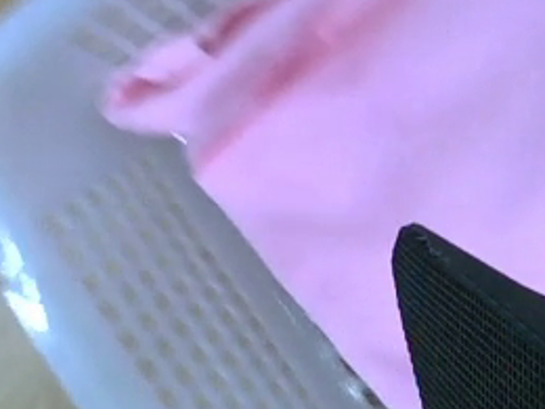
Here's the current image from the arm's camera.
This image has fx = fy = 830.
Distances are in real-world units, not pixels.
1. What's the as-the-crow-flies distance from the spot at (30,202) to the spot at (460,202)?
145 millimetres
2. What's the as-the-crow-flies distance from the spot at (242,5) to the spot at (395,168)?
77 millimetres
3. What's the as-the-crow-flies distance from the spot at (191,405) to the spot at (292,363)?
67 millimetres
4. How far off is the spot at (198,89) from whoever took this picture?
269 millimetres
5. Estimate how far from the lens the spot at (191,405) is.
260 millimetres
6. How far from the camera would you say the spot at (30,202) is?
240 millimetres
